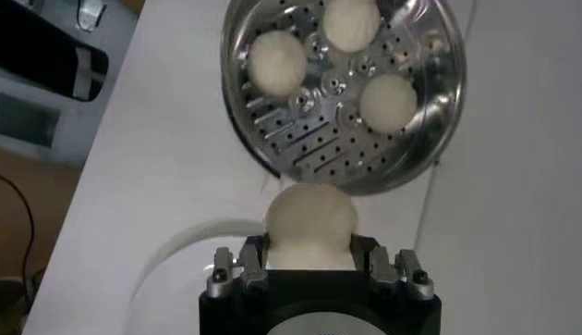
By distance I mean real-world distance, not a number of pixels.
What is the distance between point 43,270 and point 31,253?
7.6cm

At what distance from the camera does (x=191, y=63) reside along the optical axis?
0.522 meters

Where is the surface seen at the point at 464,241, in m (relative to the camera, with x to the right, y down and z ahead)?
(0.348, 0.147, 0.597)

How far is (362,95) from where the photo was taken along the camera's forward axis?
401 millimetres

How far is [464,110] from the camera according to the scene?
609mm

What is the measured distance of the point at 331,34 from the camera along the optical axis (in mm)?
397

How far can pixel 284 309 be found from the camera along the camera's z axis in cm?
13.7

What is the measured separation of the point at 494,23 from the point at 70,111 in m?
1.162

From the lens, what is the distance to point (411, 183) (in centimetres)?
58.6

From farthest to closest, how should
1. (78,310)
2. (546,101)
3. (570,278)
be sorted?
1. (546,101)
2. (570,278)
3. (78,310)

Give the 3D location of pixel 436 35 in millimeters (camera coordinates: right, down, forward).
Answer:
(185, -167, 380)

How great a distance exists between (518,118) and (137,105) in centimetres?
75.1

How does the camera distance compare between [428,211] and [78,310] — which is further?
[428,211]

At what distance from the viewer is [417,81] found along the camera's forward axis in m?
0.425

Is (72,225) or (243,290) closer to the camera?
(243,290)

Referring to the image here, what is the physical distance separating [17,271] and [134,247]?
0.967 m

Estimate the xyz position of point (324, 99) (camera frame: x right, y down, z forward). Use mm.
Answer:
(45, -91, 406)

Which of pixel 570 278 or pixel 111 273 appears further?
pixel 570 278

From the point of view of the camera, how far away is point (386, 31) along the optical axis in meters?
0.426

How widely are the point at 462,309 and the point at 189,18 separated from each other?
2.450 ft

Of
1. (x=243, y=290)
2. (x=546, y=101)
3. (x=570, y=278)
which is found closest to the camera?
(x=243, y=290)

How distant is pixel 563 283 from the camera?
0.566m

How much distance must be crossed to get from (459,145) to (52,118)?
1.134 m
